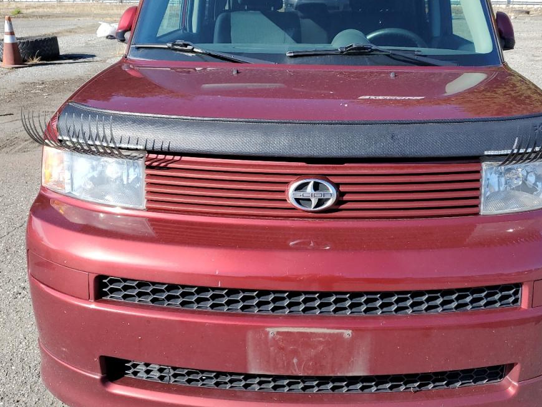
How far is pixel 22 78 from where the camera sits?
34.0 ft

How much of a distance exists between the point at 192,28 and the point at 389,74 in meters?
1.08

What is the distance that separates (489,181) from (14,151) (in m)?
5.50

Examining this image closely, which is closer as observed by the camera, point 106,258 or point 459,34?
point 106,258

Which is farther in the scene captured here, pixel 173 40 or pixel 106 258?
pixel 173 40

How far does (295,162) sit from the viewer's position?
6.53 ft

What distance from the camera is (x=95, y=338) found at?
2.08 m

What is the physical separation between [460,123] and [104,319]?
4.22 feet

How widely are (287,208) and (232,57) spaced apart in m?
1.00

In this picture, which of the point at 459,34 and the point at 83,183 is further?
the point at 459,34

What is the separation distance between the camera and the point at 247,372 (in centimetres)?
201

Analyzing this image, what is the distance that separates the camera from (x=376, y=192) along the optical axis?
6.59 feet

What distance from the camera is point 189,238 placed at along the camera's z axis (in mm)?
1999

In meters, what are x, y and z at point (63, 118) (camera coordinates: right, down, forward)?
(-0.71, -0.29, 2.22)

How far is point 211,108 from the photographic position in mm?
2100

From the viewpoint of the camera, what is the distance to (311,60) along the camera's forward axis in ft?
8.91

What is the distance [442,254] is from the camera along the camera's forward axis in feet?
6.32

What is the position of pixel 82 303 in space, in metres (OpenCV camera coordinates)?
(-0.60, 0.32, 2.07)

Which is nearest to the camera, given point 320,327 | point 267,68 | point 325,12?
point 320,327

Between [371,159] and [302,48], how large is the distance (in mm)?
1040

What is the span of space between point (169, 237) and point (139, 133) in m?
0.35

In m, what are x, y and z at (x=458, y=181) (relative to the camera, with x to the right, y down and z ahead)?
(0.60, -0.07, 2.02)

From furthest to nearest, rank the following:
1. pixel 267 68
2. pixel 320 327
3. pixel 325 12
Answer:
pixel 325 12
pixel 267 68
pixel 320 327
